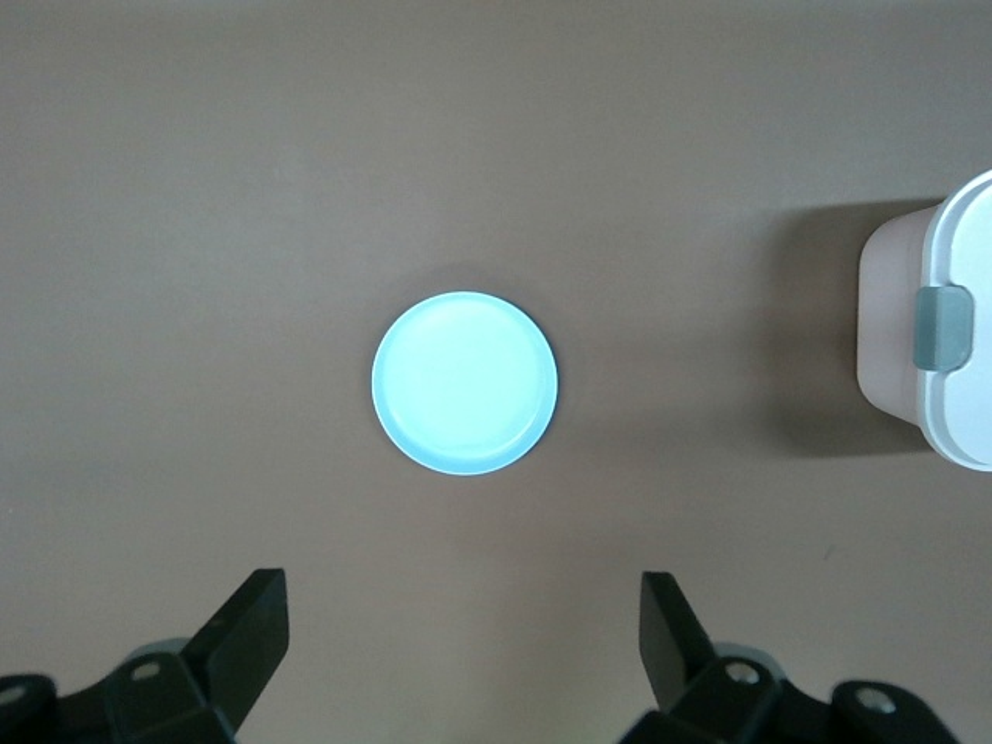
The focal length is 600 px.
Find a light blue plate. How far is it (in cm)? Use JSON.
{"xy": [465, 383], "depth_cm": 61.7}
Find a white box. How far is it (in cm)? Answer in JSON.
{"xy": [954, 334], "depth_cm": 45.4}
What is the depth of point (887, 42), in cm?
57.1
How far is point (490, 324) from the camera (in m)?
0.607
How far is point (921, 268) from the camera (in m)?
0.468
